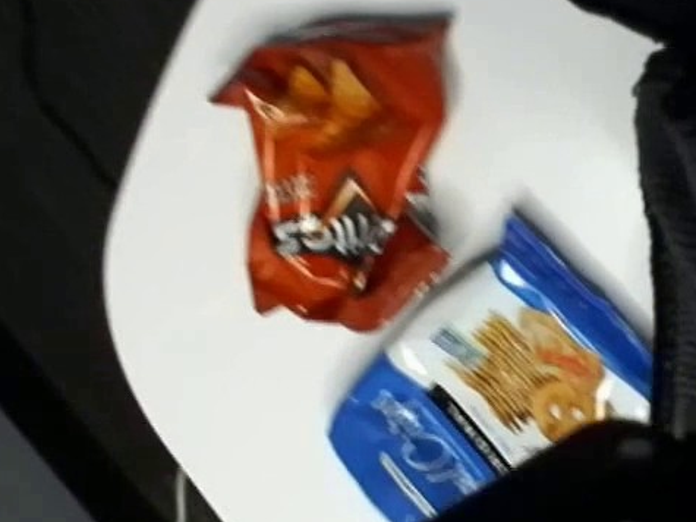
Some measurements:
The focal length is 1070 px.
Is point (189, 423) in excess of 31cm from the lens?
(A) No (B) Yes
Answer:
B
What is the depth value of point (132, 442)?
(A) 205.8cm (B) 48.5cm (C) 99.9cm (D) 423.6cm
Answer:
A
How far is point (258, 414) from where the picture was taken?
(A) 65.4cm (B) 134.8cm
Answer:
A
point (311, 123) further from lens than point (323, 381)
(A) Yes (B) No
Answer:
B
